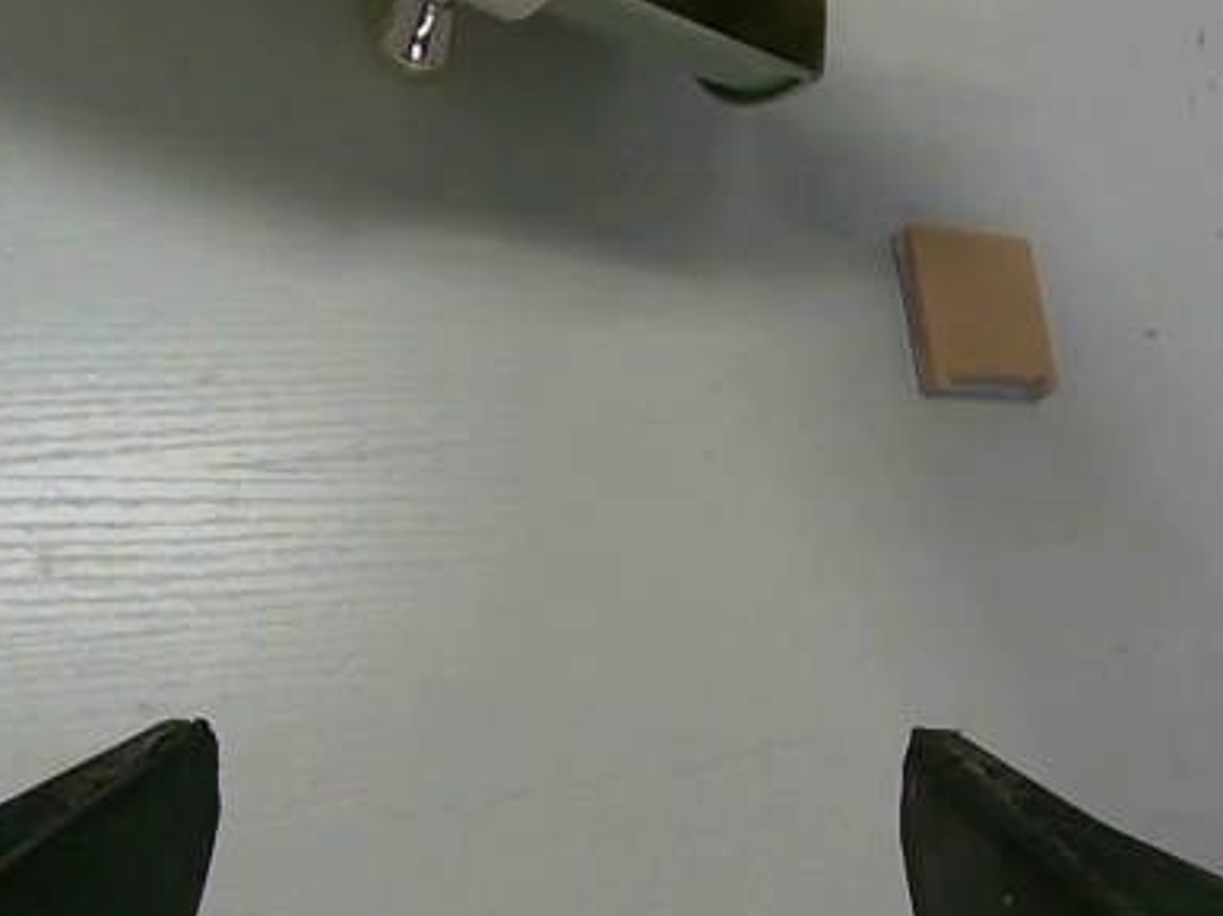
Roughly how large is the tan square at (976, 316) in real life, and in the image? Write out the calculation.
Real size ≈ 6.9 cm
Endpoints: (963, 231), (990, 397)
Size in pixels = √((990 - 963)² + (397 - 231)²) = 168 px
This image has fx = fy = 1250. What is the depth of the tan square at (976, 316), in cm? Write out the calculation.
Distance = focal length · real size / size in pixels = 1250 · 6.9 / 168 = 51.3 cm
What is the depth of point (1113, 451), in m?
0.536
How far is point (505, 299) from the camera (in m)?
0.406
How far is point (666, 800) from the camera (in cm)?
40.1
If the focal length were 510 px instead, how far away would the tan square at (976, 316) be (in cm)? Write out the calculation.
Distance = focal length · real size / size in pixels = 510 · 6.9 / 168 = 20.9 cm
